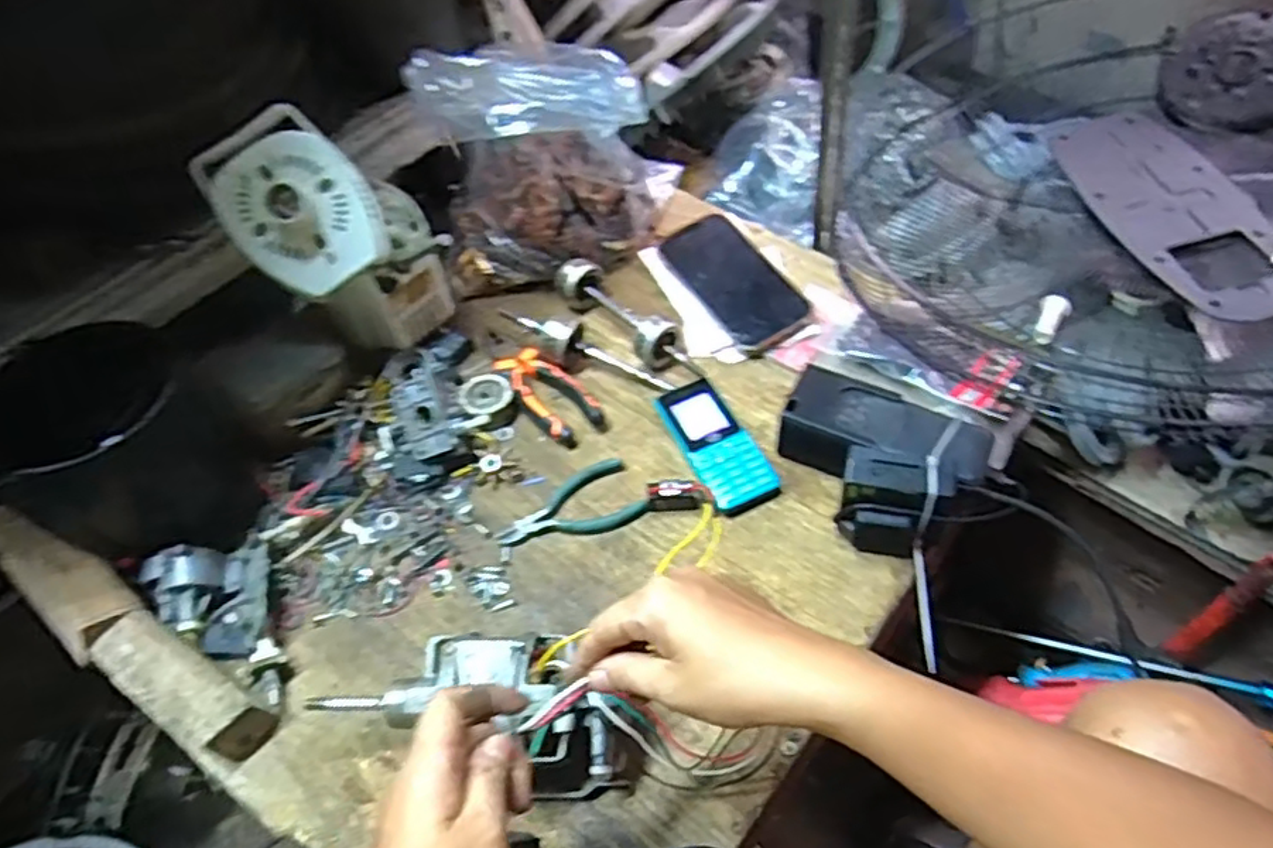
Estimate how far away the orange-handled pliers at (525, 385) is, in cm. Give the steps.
Edge pixels: (495, 358), (577, 444)
Real span across the view ≈ 10.2 cm
Span in the image = √((577 − 495)² + (444 − 358)²) = 119 px
Focal length ≈ 790 px
Distance from the camera = focal length × real span / span in the image = 790 × 10.2 / 119 = 67.7 cm
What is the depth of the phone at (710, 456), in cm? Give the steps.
Edge pixels: (681, 386), (755, 507)
Real span across the view ≈ 11.6 cm
Span in the image = √((755 − 681)² + (507 − 386)²) = 142 px
Distance from the camera = focal length × real span / span in the image = 790 × 11.6 / 142 = 64.5 cm
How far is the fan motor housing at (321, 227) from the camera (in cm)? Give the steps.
Edge pixels: (216, 142), (447, 322)
Real span across the view ≈ 24.0 cm
Span in the image = √((447 − 216)² + (322 − 142)²) = 293 px
Distance from the camera = focal length × real span / span in the image = 790 × 24.0 / 293 = 64.7 cm
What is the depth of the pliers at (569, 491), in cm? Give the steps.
Edge pixels: (502, 533), (623, 471)
Real span across the view ≈ 10.6 cm
Span in the image = √((623 − 502)² + (533 − 471)²) = 136 px
Distance from the camera = focal length × real span / span in the image = 790 × 10.6 / 136 = 61.6 cm
